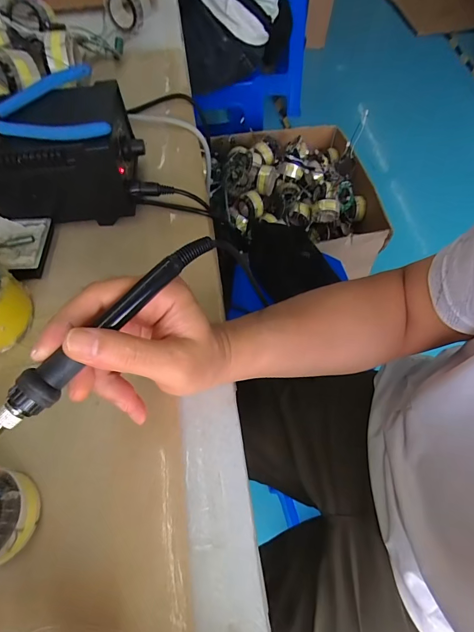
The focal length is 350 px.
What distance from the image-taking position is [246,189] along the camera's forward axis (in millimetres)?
887

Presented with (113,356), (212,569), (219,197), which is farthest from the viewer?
(219,197)

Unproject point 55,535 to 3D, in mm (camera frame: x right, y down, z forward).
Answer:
(-135, 163, 240)

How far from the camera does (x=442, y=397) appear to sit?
0.316 m

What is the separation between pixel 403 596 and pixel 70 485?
356mm

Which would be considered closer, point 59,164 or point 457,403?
point 457,403

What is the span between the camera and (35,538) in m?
0.236

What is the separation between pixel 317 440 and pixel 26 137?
462mm

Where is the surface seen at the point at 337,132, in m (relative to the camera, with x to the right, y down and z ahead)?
(0.293, -0.530, 1.076)

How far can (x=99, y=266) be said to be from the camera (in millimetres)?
363

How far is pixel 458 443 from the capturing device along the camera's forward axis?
0.308m

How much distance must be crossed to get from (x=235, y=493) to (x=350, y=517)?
21.0 centimetres

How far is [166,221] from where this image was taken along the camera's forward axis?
402mm

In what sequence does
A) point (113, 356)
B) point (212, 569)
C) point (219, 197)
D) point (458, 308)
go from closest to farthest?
point (113, 356) < point (212, 569) < point (458, 308) < point (219, 197)

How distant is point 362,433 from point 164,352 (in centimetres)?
34.6

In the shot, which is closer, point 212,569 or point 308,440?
point 212,569

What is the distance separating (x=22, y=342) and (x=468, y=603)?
455 mm

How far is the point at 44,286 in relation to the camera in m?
0.349

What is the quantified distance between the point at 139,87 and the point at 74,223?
0.348 meters

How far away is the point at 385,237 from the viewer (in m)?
0.856

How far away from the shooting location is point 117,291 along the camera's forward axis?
204mm

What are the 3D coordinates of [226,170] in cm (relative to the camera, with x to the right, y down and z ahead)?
(-2.6, -35.8, 90.5)

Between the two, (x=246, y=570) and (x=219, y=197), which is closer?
(x=246, y=570)
